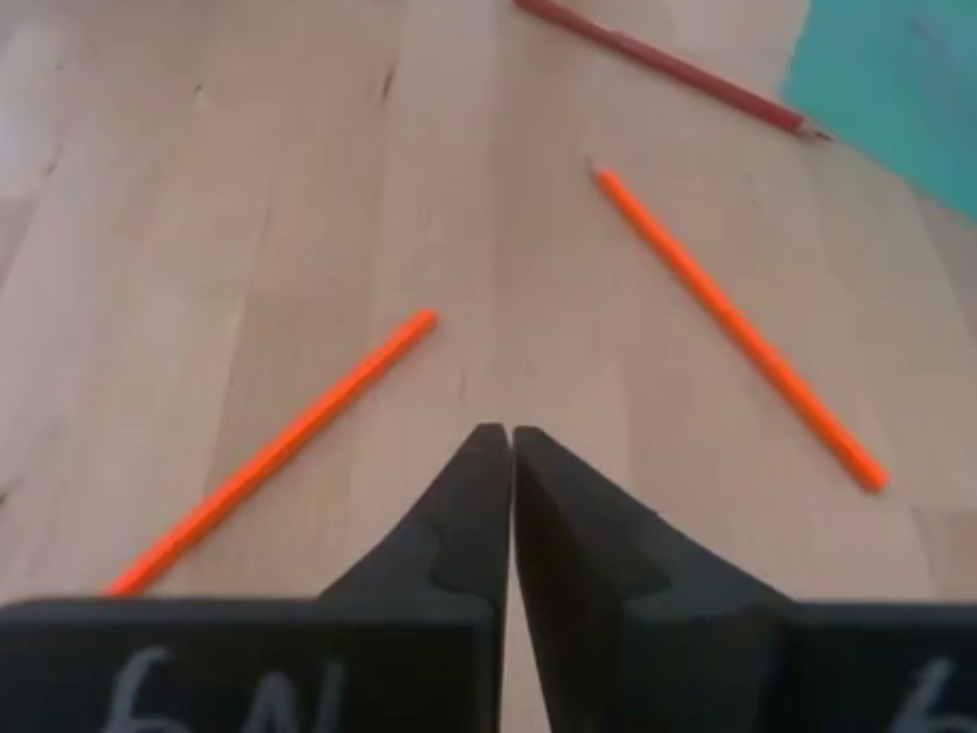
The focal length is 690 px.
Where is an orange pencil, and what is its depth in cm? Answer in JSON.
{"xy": [855, 458], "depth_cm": 23.3}
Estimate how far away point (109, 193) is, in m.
0.291
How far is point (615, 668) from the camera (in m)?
0.060
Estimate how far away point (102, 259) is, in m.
0.273
